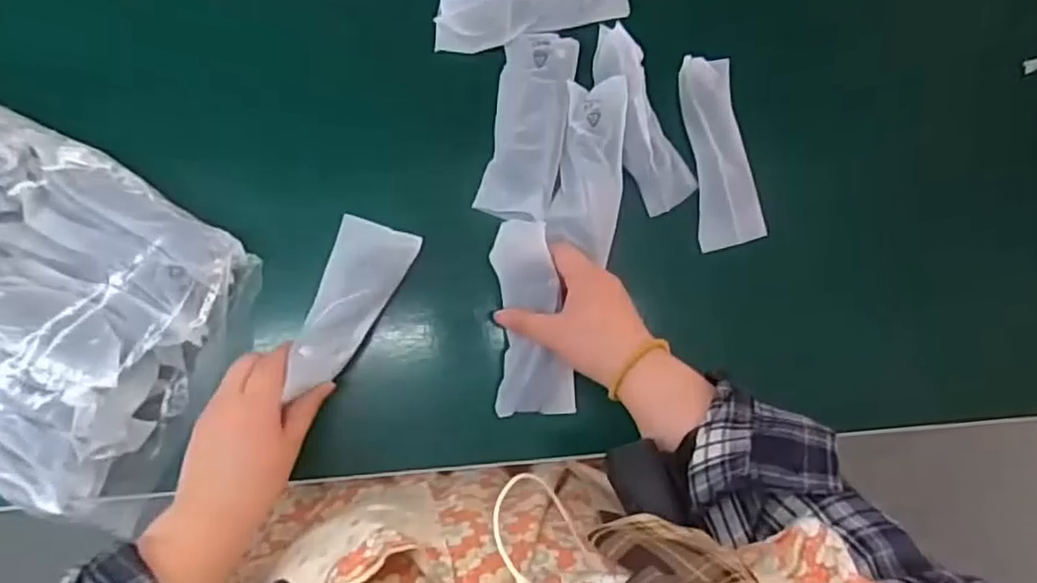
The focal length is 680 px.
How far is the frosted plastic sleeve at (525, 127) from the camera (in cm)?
52.3
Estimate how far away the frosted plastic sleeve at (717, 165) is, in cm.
53.4
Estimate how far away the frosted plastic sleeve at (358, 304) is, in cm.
48.6
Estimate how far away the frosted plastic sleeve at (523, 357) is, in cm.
50.3
